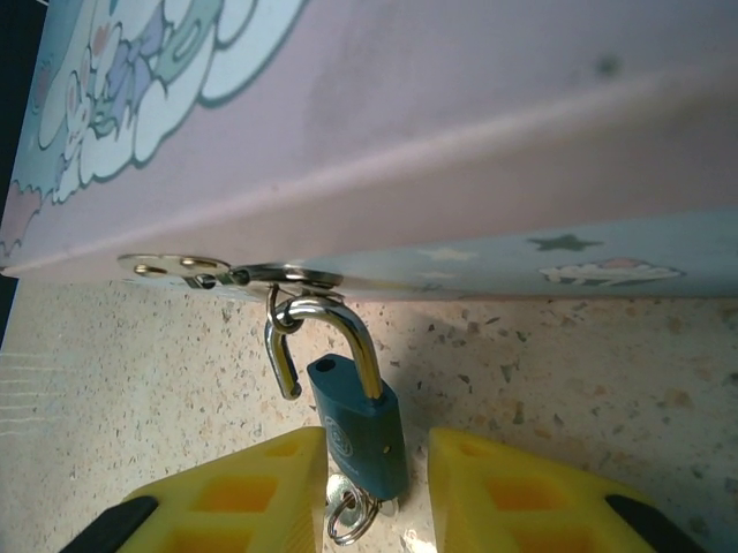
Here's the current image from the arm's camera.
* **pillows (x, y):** Pillows not visible
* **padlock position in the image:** x=360, y=434
